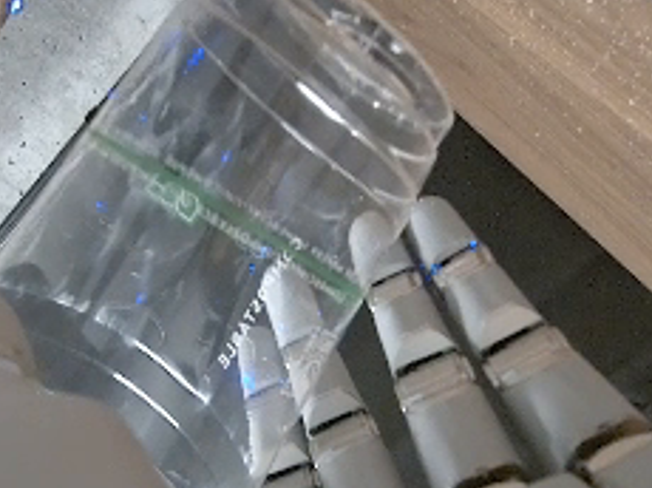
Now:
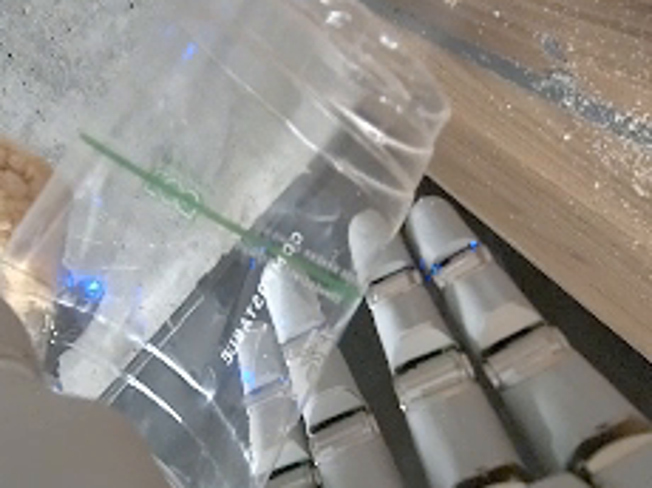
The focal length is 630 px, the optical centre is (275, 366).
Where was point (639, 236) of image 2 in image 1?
[514, 31]
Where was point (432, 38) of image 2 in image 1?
out of view
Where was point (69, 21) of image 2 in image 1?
out of view
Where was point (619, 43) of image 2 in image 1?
out of view
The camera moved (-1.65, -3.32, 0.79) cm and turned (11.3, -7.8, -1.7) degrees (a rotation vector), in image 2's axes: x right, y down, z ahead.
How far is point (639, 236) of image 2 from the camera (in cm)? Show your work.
In image 1: (514, 31)
Lens distortion: small, but non-square pixels can throw off triangulation
Estimated depth ≈ 37.2 cm
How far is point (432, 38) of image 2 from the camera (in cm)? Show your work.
In image 1: out of view, so can't triangulate
Estimated depth ≈ 44.0 cm
